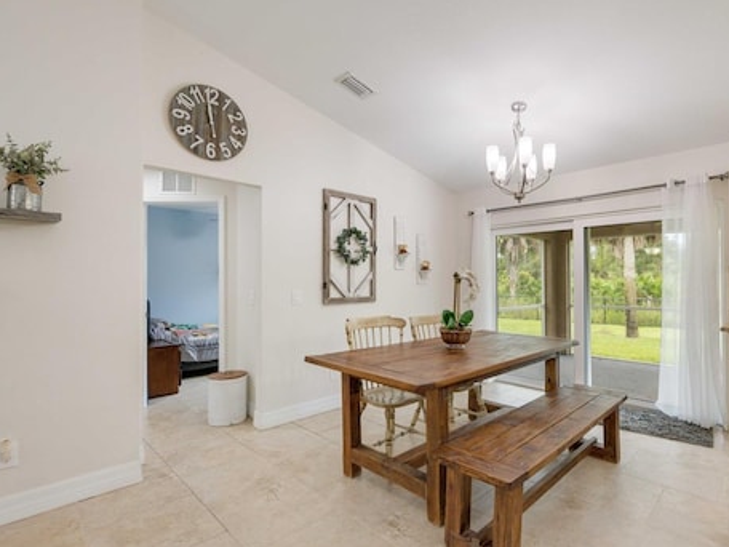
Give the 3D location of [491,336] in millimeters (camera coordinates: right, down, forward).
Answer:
(1083, 532, 3390)

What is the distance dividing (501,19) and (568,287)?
3.08 m

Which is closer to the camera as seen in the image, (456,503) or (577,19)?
(456,503)

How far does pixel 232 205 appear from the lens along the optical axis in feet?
13.7

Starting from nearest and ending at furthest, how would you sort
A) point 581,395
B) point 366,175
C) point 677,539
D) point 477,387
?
point 677,539 < point 581,395 < point 477,387 < point 366,175

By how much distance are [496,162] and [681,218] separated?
1.94 meters

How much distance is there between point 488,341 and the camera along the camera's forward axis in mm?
3136

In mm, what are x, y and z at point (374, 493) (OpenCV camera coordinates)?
(75, 1290, 2425)

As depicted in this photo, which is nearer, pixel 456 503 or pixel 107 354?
pixel 456 503

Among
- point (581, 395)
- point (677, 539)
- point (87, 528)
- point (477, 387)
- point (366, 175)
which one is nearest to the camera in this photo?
point (677, 539)

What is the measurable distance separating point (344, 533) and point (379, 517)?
214 mm

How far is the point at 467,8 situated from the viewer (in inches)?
96.4

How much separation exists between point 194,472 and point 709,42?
4.16m

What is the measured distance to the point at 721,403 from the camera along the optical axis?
3.14m

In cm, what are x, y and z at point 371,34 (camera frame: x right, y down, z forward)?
(7, -161, 284)

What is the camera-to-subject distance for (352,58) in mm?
3126

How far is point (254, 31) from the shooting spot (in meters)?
3.08

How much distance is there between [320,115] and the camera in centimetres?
397

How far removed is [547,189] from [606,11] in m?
2.31

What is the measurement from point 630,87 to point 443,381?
254 centimetres

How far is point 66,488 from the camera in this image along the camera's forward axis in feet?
8.22

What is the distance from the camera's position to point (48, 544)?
2136 mm

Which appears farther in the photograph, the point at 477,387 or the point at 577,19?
the point at 477,387
